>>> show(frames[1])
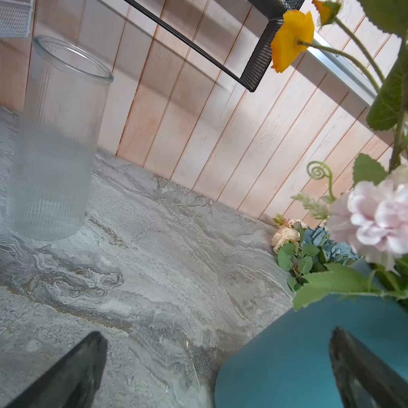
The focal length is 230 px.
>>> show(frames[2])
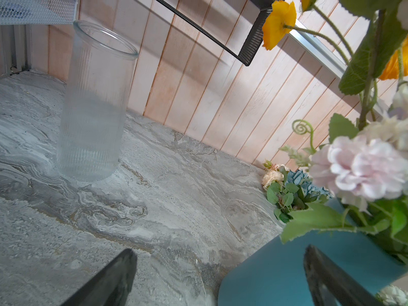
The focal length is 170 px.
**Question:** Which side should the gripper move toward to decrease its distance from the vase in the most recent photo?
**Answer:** left

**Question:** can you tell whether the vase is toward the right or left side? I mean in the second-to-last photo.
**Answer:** left

